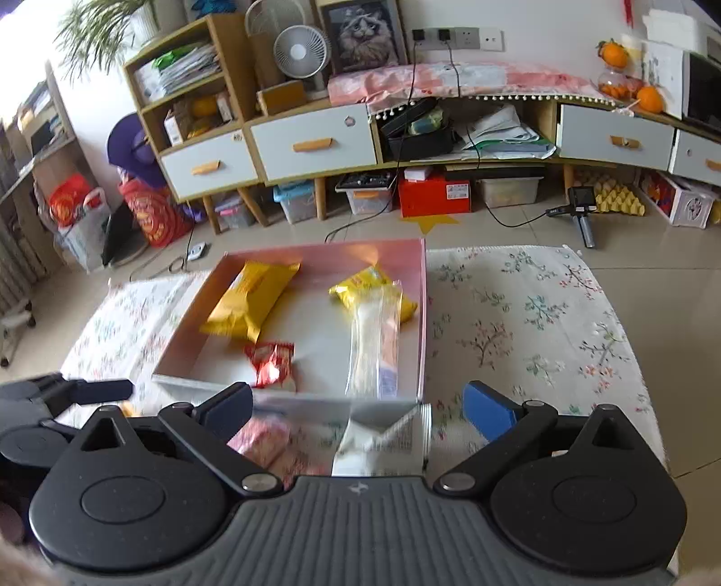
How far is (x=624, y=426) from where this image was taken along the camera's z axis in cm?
6.4

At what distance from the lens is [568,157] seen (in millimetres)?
796

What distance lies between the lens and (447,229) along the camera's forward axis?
0.982 meters

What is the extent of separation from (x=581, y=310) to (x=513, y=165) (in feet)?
2.480

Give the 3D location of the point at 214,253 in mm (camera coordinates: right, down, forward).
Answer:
(-530, -198, 1157)

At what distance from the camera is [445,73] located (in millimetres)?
758

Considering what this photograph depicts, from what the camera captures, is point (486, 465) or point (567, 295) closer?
point (486, 465)

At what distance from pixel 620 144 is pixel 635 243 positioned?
0.320 meters

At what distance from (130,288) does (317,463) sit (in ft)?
1.612

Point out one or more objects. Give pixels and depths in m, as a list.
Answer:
- box [423, 315]: 0.274 m
- white wrapper [383, 443]: 0.194 m
- pink packet [266, 442]: 0.228 m

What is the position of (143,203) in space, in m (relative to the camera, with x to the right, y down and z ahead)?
(-0.906, -0.437, 1.159)

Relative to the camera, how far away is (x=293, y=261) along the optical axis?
15.64 inches

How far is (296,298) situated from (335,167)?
722 mm

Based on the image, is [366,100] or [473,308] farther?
[366,100]

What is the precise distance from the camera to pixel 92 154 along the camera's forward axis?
4.049 ft

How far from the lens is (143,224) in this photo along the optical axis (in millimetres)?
1232

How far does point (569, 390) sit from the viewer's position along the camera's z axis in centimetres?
23.9

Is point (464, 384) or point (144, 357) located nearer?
point (464, 384)
